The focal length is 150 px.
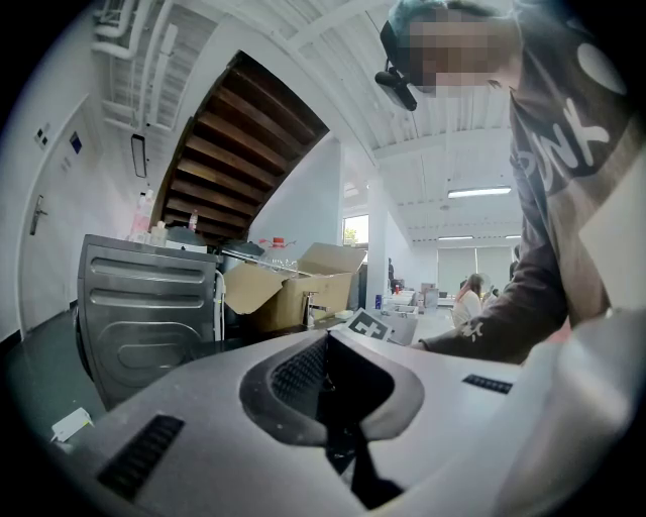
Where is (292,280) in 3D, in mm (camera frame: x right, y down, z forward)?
(-149, 107, 686)

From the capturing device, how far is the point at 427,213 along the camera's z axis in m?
3.491

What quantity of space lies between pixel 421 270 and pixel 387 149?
5.643 metres

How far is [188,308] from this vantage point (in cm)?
43.2

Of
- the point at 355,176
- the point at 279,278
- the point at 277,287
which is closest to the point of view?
the point at 277,287

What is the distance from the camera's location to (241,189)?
1760mm

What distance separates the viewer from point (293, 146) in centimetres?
155.9

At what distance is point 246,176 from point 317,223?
114.9 cm

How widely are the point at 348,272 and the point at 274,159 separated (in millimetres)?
1591

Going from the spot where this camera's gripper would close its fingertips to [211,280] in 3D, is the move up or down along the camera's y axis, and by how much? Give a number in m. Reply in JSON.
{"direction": "down", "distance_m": 0.038}

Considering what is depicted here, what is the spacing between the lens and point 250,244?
1.581 meters

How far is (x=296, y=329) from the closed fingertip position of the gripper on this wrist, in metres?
0.601

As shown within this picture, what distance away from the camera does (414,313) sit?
1225 millimetres

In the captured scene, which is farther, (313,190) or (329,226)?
(313,190)

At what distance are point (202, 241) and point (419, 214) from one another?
181.35 inches

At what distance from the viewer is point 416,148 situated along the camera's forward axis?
156.0 cm

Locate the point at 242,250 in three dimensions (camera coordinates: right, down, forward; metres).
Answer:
(-0.846, -0.062, 1.463)

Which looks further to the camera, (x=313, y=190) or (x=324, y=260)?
(x=313, y=190)

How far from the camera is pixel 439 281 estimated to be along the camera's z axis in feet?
17.947

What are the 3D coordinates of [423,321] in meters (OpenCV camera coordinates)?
(2.396, 1.572, 3.147)

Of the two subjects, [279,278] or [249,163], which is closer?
[279,278]

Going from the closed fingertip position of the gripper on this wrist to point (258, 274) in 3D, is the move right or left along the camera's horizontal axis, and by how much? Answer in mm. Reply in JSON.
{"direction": "left", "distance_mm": 344}

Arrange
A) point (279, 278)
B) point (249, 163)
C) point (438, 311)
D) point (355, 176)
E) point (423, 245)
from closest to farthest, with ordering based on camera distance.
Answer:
point (279, 278)
point (249, 163)
point (355, 176)
point (438, 311)
point (423, 245)

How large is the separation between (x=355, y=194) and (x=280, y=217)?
2.350 meters

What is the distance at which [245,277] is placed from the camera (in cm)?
74.5

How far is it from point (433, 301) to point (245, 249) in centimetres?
601.4

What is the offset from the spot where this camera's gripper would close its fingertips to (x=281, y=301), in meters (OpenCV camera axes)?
(-0.216, 0.160, 0.588)
